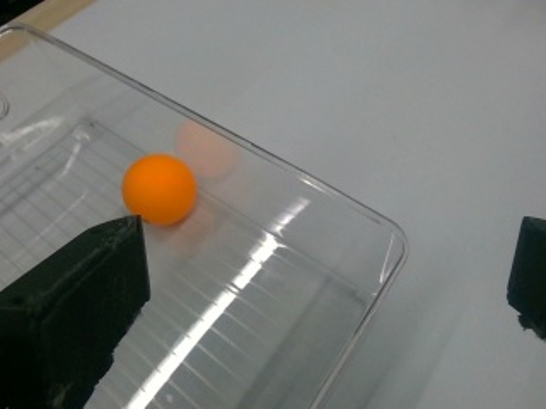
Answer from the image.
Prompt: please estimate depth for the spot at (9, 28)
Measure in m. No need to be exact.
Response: About 0.23 m.

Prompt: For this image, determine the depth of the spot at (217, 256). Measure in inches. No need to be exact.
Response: About 9 in from the camera.

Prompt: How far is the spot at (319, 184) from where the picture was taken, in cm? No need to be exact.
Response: Maybe 15 cm.

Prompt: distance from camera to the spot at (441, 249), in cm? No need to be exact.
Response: The depth is 21 cm.

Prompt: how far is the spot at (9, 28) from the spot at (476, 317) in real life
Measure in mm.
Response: It's about 310 mm.

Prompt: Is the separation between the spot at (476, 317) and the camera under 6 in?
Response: no

